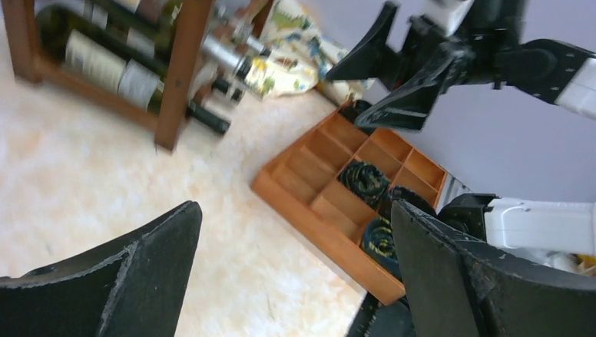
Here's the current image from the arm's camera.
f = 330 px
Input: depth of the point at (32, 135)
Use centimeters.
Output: 40.8 centimeters
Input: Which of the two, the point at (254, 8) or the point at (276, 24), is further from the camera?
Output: the point at (276, 24)
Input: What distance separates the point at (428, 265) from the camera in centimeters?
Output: 10.7 centimeters
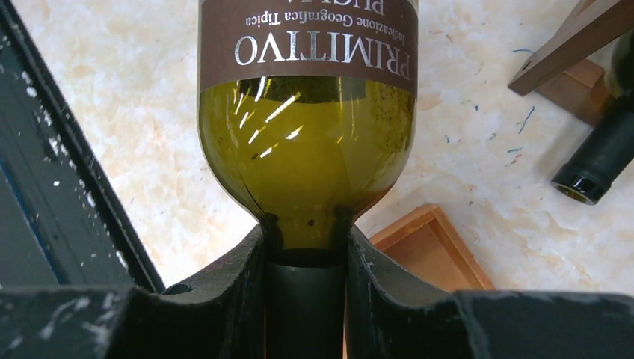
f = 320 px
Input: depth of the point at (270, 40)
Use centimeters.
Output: 9.4 centimeters
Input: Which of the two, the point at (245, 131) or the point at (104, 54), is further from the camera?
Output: the point at (104, 54)
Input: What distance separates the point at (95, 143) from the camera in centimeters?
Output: 30.1 centimeters
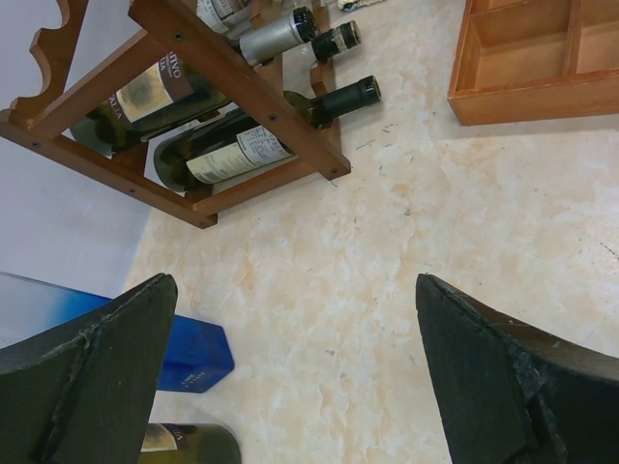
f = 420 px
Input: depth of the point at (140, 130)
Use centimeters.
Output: 44.6 centimeters
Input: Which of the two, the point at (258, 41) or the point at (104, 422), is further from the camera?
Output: the point at (258, 41)
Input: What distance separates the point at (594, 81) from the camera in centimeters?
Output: 31.0 centimeters
